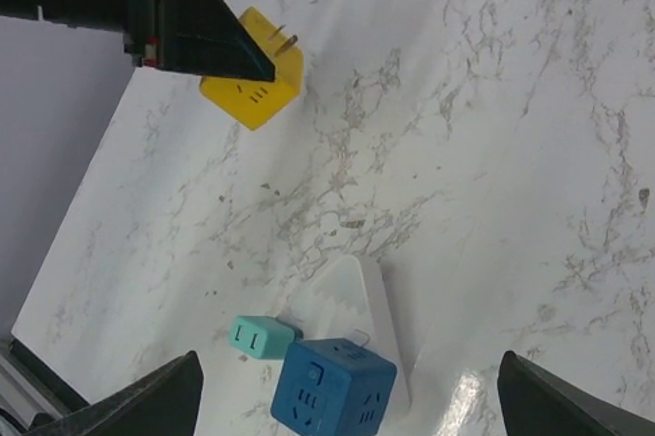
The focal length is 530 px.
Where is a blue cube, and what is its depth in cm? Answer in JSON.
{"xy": [335, 385], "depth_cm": 34.6}
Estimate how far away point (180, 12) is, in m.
0.353
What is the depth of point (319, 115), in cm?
54.9
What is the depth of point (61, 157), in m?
0.769
